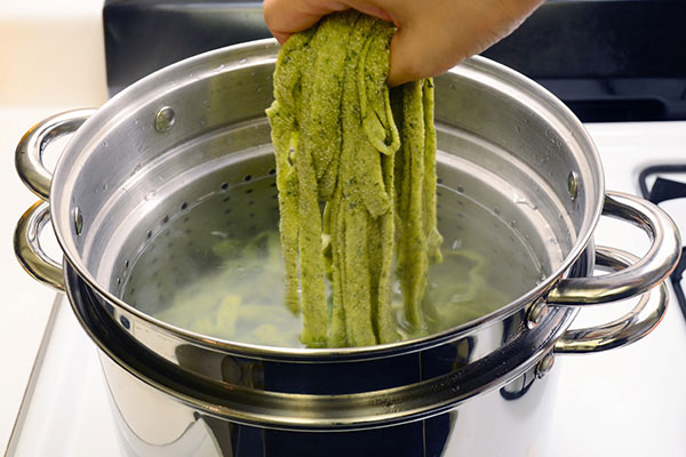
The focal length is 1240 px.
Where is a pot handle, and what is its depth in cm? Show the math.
Pixel: (637, 270)
Edges: (556, 305), (668, 216)
Apparent size = √((668 − 556)² + (305 − 216)²) = 143 px
True size ≈ 6.1 cm
Distance = focal length × true size / apparent size = 1240 × 6.1 / 143 = 52.9 cm
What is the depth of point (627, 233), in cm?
75.1
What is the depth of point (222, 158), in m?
0.704
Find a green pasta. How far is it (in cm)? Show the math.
Pixel: (352, 182)
Edges: (341, 13), (364, 344)
Apparent size = √((364 − 341)² + (344 − 13)²) = 332 px
True size ≈ 15.7 cm
Distance = focal length × true size / apparent size = 1240 × 15.7 / 332 = 58.6 cm
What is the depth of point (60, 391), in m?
0.668
